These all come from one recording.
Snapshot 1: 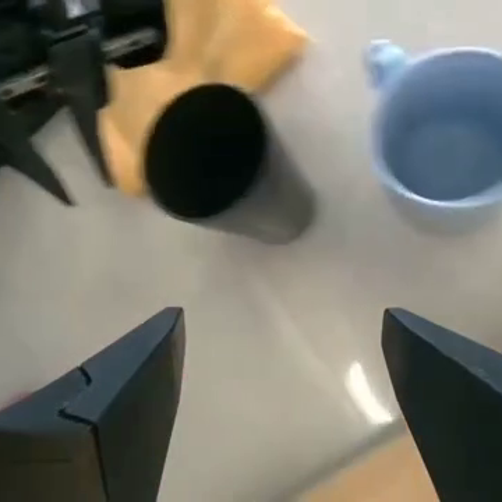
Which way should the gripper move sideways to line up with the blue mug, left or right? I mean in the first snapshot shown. right
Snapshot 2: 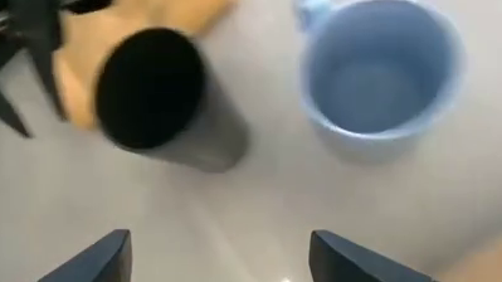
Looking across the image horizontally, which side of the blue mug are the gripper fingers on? left
